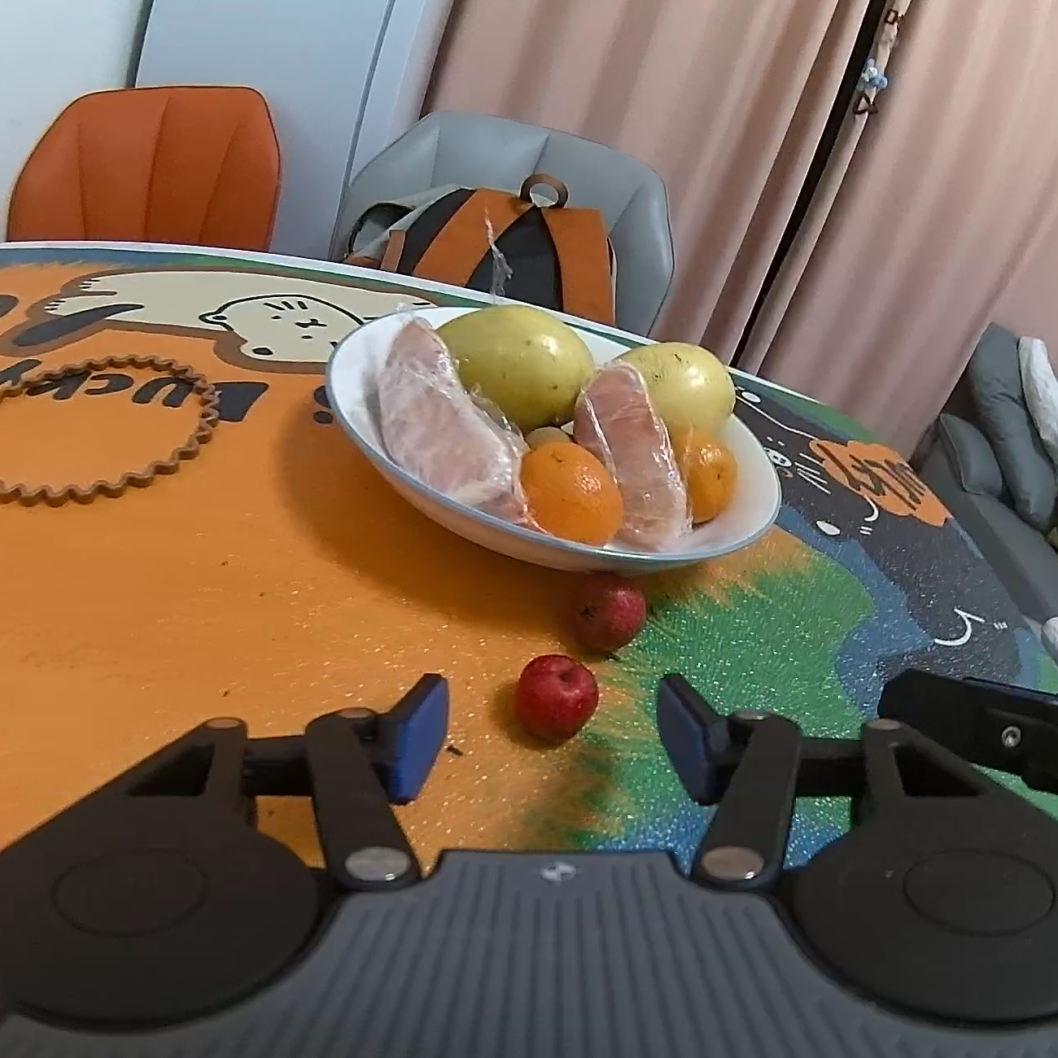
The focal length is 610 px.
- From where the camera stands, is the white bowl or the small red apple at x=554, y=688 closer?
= small red apple
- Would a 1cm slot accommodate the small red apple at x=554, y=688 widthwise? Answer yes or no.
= no
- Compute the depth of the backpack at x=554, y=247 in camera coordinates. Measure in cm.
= 70.0
